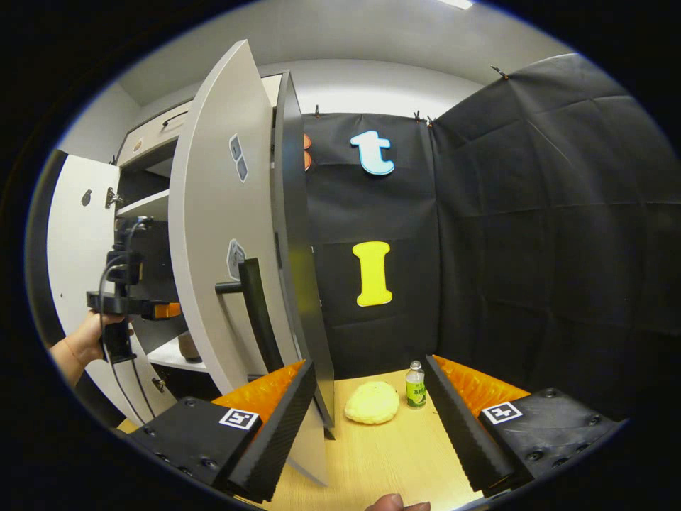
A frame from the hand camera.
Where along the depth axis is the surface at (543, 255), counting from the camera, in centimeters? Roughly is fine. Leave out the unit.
50
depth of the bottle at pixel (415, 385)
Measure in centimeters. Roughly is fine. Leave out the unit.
56
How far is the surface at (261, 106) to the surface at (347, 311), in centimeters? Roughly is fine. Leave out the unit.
95
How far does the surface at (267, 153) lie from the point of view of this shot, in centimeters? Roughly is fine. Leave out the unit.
35
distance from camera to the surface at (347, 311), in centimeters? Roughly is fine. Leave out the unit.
102
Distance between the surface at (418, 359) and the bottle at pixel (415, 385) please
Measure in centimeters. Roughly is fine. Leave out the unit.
60
